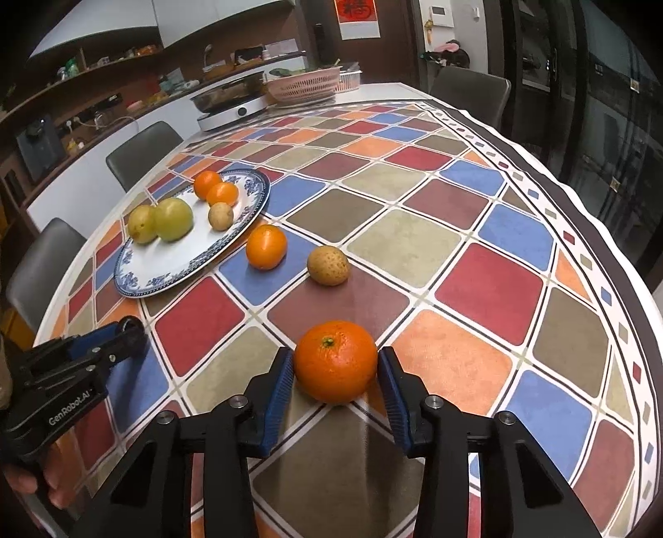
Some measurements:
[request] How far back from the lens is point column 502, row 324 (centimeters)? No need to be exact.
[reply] 13
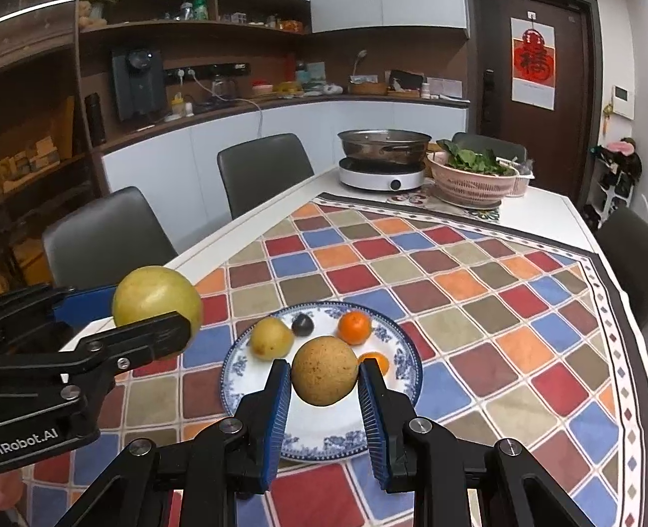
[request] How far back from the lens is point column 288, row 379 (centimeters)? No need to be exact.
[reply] 11
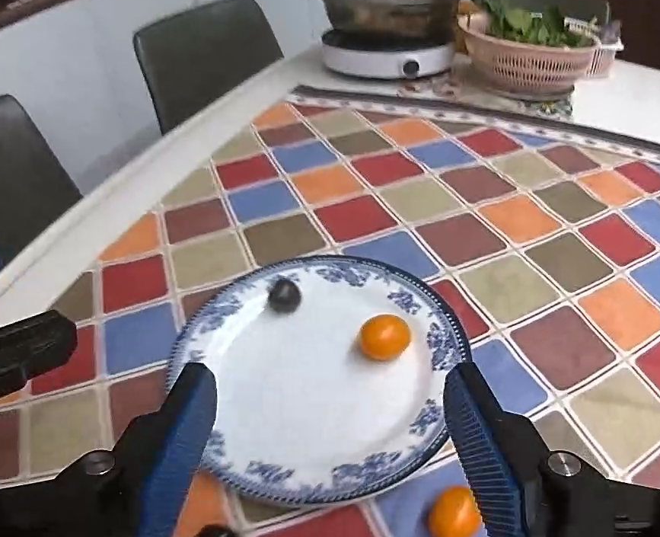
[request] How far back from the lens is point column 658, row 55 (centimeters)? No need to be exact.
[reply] 169
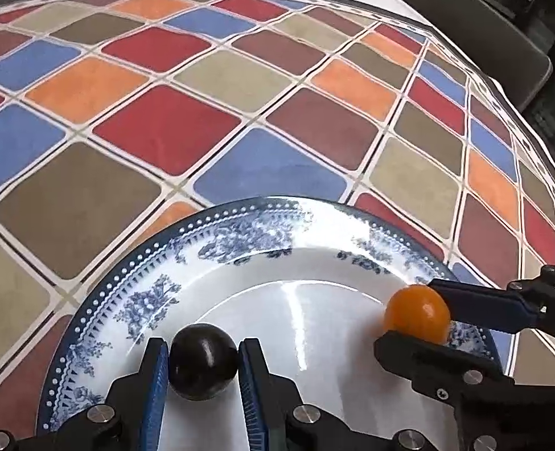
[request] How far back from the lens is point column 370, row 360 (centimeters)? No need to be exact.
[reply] 15
